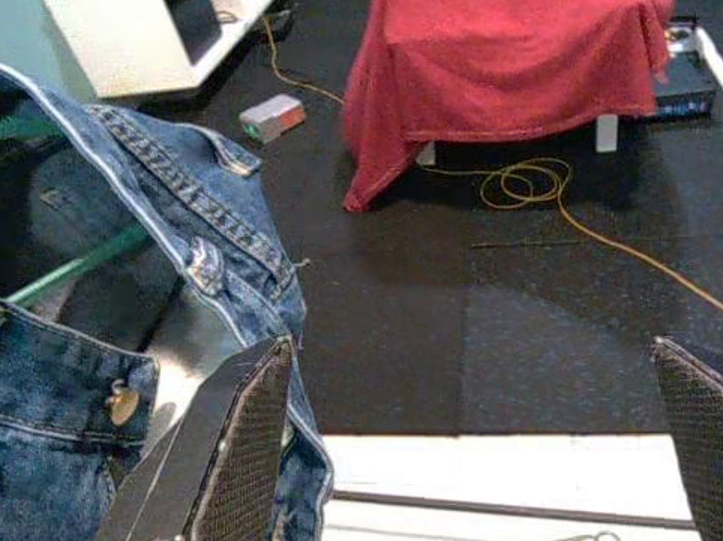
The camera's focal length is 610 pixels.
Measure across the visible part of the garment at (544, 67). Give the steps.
True size ≈ 63.0 cm
Edges: (353, 67), (662, 67)
Size in pixels = 662 − 353 = 309 px
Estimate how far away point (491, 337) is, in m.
1.120
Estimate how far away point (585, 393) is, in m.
1.006
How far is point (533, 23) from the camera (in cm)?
111.2
